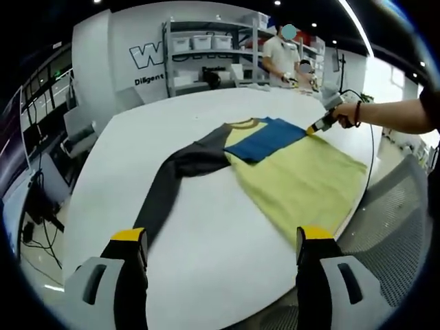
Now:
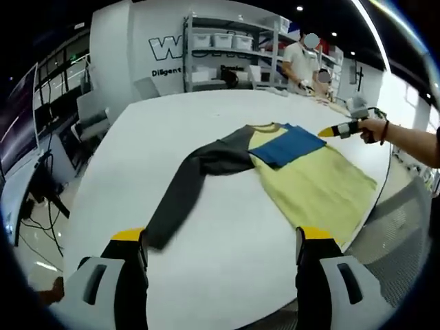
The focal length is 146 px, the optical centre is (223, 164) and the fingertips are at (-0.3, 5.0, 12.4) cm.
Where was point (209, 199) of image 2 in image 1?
[186, 202]
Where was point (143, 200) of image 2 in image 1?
[126, 207]
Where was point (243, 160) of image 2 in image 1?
[218, 159]
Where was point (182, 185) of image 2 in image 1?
[160, 190]
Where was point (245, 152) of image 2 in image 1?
[220, 151]
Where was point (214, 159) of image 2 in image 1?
[189, 162]
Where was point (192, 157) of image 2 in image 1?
[168, 161]
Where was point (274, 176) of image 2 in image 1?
[250, 172]
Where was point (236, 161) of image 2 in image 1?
[212, 161]
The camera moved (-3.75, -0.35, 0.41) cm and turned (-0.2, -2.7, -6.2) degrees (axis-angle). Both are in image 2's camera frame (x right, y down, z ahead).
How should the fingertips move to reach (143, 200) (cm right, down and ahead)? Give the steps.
Match in image 1: (126, 207)
Lens distortion: too large to triangulate
Depth by eye: about 23.6 cm
Right of the camera: about -14.8 cm
Down from the camera: about 6.6 cm
From the fingertips = (right, down, depth) - fingertips = (-14.8, 6.6, 23.6) - (-0.3, 5.0, 12.4) = (-14.5, 1.6, 11.2) cm
If I closed now, would that point be between the fingertips? no
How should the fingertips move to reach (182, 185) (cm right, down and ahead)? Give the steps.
Match in image 1: (160, 190)
Lens distortion: too large to triangulate
Depth by eye: about 26.3 cm
Right of the camera: about -7.6 cm
Down from the camera: about 3.8 cm
From the fingertips = (right, down, depth) - fingertips = (-7.6, 3.8, 26.3) - (-0.3, 5.0, 12.4) = (-7.3, -1.2, 13.9) cm
If I closed now, would that point be between the fingertips? no
